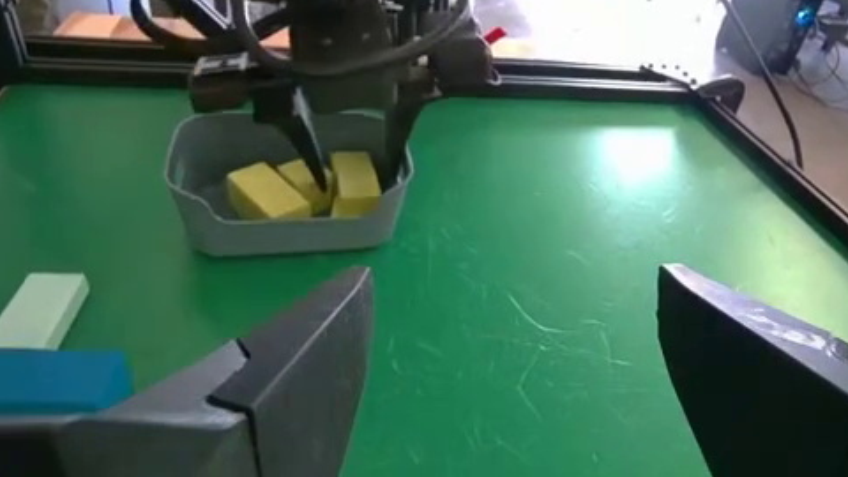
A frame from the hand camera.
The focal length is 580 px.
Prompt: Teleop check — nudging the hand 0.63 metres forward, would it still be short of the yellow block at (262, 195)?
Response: no

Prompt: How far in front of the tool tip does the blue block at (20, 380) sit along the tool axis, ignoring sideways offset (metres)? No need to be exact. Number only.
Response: 0.12

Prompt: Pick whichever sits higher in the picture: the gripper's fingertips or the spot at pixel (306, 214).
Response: the spot at pixel (306, 214)

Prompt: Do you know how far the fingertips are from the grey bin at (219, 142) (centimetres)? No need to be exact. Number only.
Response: 36

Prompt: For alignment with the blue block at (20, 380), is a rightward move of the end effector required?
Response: no

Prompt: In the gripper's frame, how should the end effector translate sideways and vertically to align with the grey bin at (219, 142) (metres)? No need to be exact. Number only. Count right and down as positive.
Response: [-0.19, 0.05]

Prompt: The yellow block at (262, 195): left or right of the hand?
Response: left

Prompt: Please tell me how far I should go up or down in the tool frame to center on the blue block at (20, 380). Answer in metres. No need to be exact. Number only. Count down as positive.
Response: 0.11

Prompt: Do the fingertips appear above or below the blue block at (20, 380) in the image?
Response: above

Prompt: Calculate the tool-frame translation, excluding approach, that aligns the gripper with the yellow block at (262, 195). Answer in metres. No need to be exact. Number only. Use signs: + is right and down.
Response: [-0.15, 0.08]

